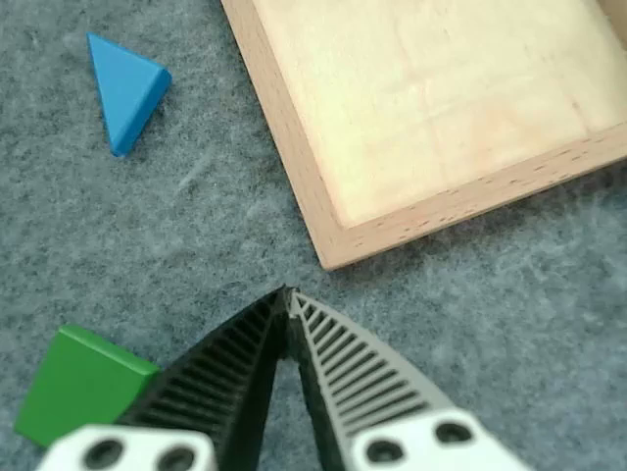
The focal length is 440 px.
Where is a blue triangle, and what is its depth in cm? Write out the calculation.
Position in the image: (125, 88)
Opposite edges: (99, 96), (171, 80)
Size in the image = sqrt((171 - 99)^2 + (96 - 80)^2) = 74 px
Actual size ≈ 2.4 cm
Depth = focal length * actual size / size in the image = 440 * 2.4 / 74 = 14.3 cm
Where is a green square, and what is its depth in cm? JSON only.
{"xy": [79, 386], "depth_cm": 13.2}
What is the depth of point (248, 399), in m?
0.089
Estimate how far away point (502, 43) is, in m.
0.139
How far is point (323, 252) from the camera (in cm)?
13.3
